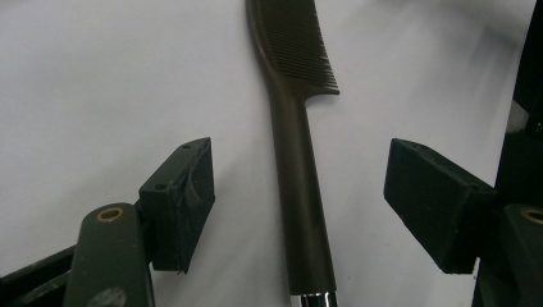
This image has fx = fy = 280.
Query: which of the point at (90, 132) and the point at (162, 60) does the camera see from farther away
Use a full sentence.
Result: Checking the point at (90, 132) against the point at (162, 60), the farther from the camera turns out to be the point at (162, 60).
Query: Determine whether the point at (500, 90) is positioned farther from the camera than the point at (421, 276). (Y/N)
Result: Y.
Query: What's the z-distance of the point at (359, 147) from the camera? No need to be exact. Use a full sentence.
Result: By my estimate, the point at (359, 147) is 17 cm from the camera.
Query: I want to know how far the point at (427, 284) is from the camera. No need to be exact. Use a full sentence.
Result: The point at (427, 284) lies at roughly 15 cm from the camera.
Query: Estimate, in the real 3D scene, the distance from the point at (439, 117) to the point at (359, 147). No need to be exact. Use a full sentence.
Result: The vector from the point at (439, 117) to the point at (359, 147) has a length of 8 cm.
Query: At what distance from the camera does the point at (439, 117) appear? No need to be exact. Use a full sentence.
Result: The distance between the lens and the point at (439, 117) is 20 cm.
Query: what's the real distance the point at (90, 132) to the point at (421, 276)
No need to be exact. Use a full sentence.
Result: Taking depth into account, the point at (90, 132) and the point at (421, 276) are 18 cm apart.
